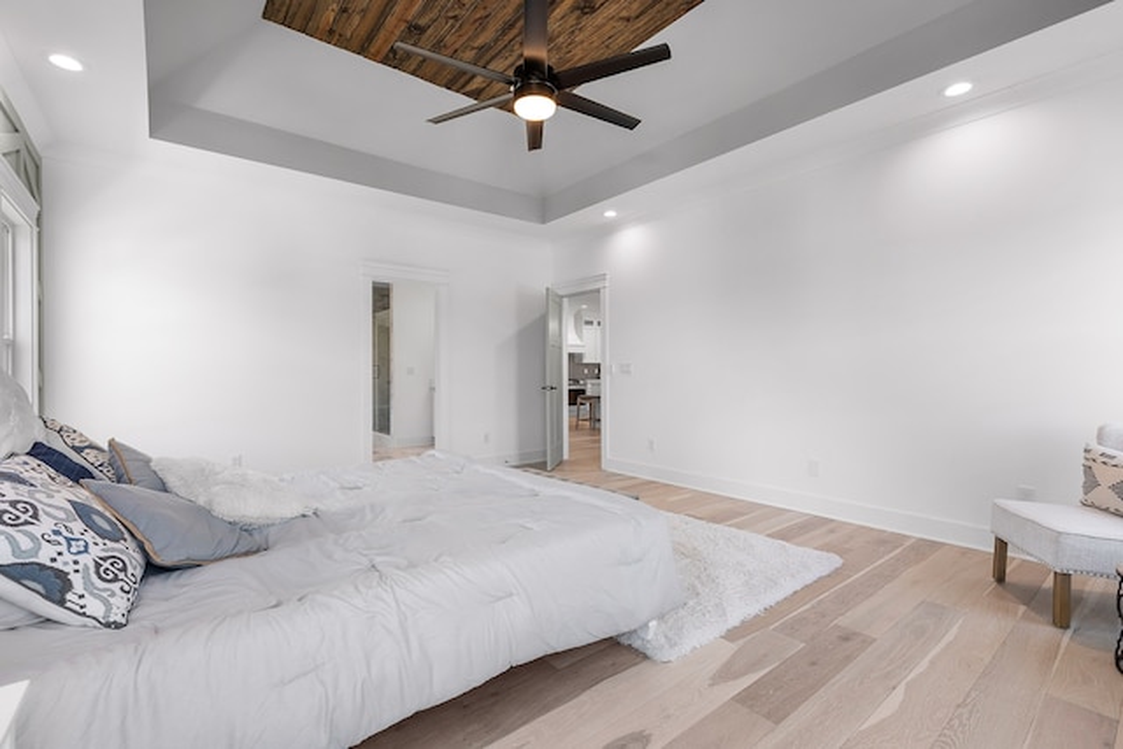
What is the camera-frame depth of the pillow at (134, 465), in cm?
189.2
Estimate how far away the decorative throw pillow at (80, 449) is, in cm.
193.5
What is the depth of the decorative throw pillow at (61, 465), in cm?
167.9
